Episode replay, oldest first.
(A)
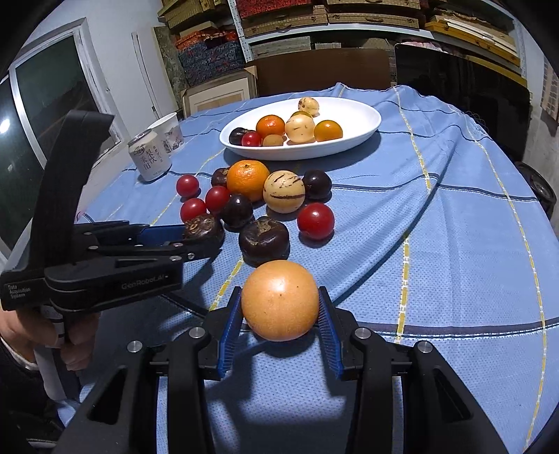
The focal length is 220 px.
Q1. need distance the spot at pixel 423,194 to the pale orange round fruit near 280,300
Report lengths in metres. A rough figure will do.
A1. 0.16 m

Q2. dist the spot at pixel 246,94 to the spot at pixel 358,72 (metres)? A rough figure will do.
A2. 0.71 m

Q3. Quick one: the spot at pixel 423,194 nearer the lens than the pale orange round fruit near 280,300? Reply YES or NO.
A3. NO

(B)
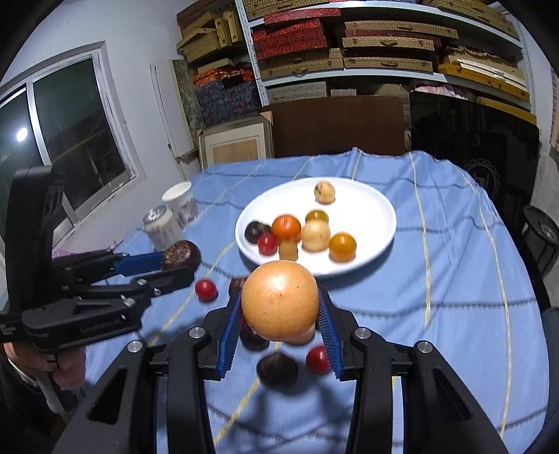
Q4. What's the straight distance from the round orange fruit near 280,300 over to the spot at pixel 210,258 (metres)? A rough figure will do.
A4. 0.28 m

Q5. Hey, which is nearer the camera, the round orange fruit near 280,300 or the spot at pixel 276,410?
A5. The round orange fruit near 280,300

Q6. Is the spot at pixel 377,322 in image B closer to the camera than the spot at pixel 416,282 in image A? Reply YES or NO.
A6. NO

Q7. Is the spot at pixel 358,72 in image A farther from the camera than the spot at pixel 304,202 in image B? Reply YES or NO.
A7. YES

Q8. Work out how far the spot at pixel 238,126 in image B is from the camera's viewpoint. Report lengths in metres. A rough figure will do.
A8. 1.33 m

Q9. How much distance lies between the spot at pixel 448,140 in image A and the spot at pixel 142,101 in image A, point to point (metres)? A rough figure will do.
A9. 1.69 m

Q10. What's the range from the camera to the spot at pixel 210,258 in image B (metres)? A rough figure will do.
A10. 0.35 m

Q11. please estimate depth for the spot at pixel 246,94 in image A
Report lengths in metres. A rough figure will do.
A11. 1.15 m

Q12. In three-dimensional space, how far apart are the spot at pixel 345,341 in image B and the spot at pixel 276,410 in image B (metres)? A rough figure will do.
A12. 0.16 m

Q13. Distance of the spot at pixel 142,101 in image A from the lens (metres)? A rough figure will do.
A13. 1.05 m

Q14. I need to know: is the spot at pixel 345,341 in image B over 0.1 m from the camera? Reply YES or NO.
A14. NO

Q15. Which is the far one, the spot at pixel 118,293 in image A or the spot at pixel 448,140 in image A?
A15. The spot at pixel 448,140 in image A

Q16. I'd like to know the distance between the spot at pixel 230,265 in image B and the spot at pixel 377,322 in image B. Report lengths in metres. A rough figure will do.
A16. 0.23 m

